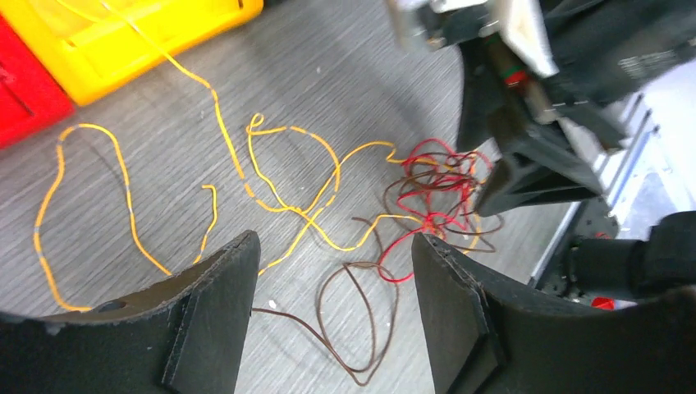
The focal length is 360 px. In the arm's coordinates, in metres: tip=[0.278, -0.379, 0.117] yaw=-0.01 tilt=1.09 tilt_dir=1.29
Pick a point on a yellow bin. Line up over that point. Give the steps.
Yellow bin: pixel (93, 52)
Where the gripper would land: (270, 245)
Gap right in the image: about -0.102 m
Gap up in the image: about 0.086 m
Image right, in the arm's axes = (cos(yaw), sin(yaw)) = (cos(-0.01), sin(-0.01)) = (1.000, -0.010)
Image up, in the arm's axes = (-sin(yaw), cos(yaw)) = (0.010, 1.000)
Move = gap right * image right + gap up * image up = -0.102 * (1.000, -0.010) + 0.086 * (0.010, 1.000) = (-0.101, 0.087) m
New position = tip + move = (0.278, -0.379) + (-0.101, 0.087) = (0.177, -0.292) m
Distance to move = sqrt((-0.101)^2 + 0.087^2) = 0.133 m
Lined up to begin with (within 0.02 m)? 0.133 >= 0.02, so no
